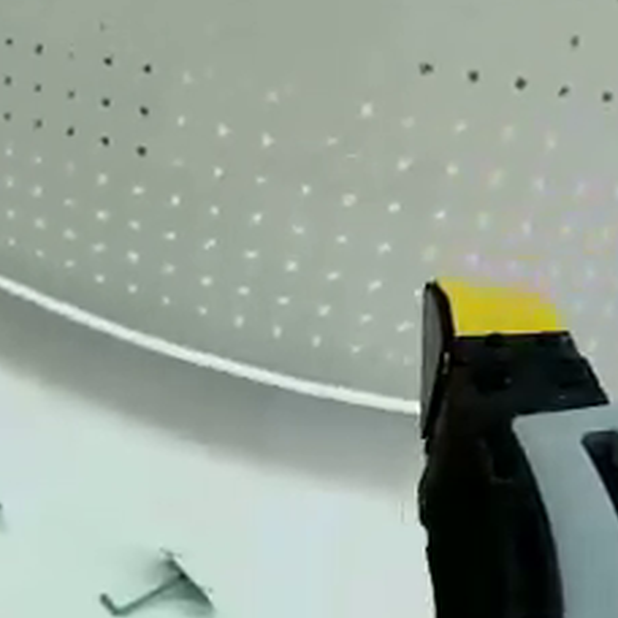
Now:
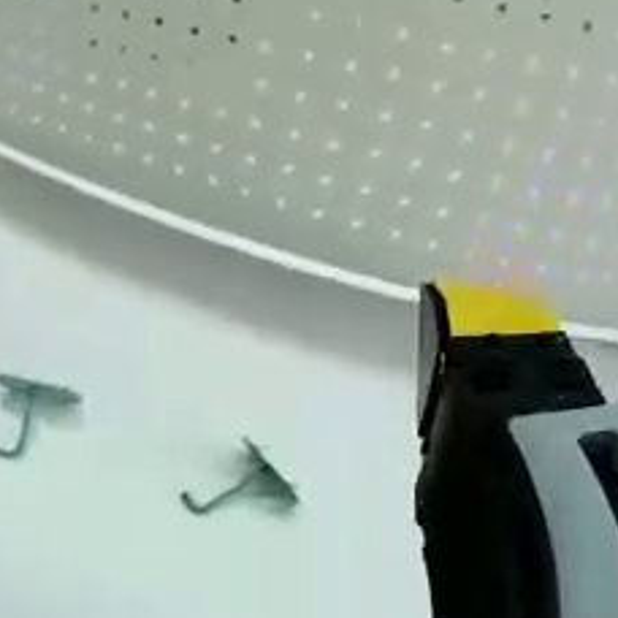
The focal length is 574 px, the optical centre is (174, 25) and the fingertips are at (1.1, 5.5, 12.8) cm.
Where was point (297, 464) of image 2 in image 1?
[211, 571]
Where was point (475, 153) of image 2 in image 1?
[415, 232]
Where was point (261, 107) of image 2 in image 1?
[217, 192]
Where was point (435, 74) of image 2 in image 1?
[370, 158]
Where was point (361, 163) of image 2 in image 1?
[321, 247]
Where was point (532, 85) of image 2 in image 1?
[469, 164]
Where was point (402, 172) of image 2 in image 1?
[353, 254]
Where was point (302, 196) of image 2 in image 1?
[265, 283]
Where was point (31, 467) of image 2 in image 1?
out of view
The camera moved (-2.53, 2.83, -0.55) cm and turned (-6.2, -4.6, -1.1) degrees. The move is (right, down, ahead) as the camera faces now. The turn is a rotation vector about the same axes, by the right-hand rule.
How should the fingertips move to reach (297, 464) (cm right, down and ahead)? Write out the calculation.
Match in image 1: (211, 571)
Lens distortion: too large to triangulate
Depth by eye ≈ 21.1 cm
Right of the camera ≈ 5.9 cm
Down from the camera ≈ 21.1 cm
Offset = (right, down, depth) − fingertips = (5.9, 21.1, 21.1) − (1.1, 5.5, 12.8) = (4.8, 15.6, 8.3) cm
If I closed now, would that point be between the fingertips? no
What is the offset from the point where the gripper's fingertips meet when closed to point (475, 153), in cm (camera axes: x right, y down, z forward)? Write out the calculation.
Match in image 1: (415, 232)
Lens distortion: too large to triangulate
Depth by eye ≈ 29.3 cm
Right of the camera ≈ 17.4 cm
Down from the camera ≈ 7.4 cm
Offset = (right, down, depth) − fingertips = (17.4, 7.4, 29.3) − (1.1, 5.5, 12.8) = (16.3, 1.9, 16.5) cm
If I closed now, would that point be between the fingertips? no
